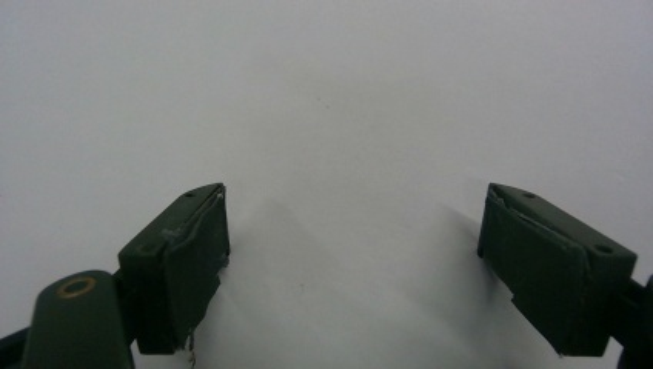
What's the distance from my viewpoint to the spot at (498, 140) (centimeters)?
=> The spot at (498, 140) sits about 12.7 centimeters away.
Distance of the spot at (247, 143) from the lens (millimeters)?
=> Close to 124 millimeters.
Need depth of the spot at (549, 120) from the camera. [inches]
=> The spot at (549, 120) sits about 5.2 inches away.
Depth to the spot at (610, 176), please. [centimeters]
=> It's about 12.2 centimeters away.
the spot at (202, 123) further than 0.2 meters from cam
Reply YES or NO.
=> NO
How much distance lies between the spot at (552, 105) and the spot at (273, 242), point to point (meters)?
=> 0.124 meters
